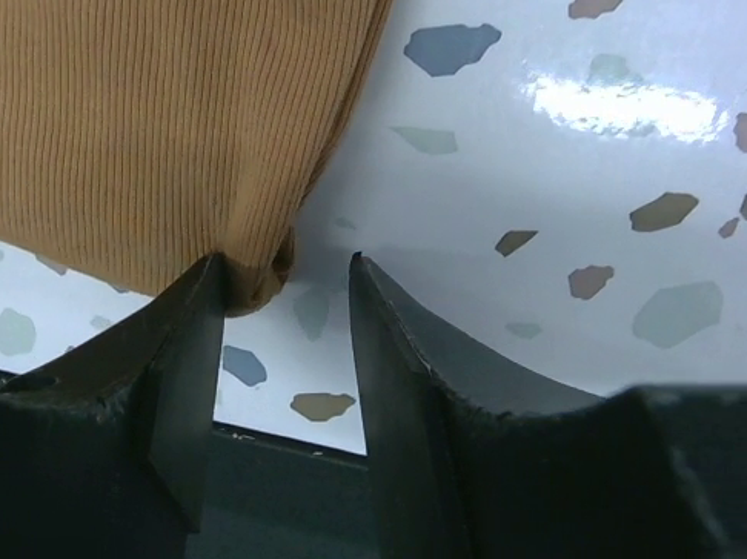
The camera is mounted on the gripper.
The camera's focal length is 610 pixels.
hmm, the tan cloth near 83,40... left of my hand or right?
left
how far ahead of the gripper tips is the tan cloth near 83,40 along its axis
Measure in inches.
1.3 inches
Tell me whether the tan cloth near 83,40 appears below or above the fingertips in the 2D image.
above
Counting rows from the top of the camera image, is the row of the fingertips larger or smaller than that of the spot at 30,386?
smaller
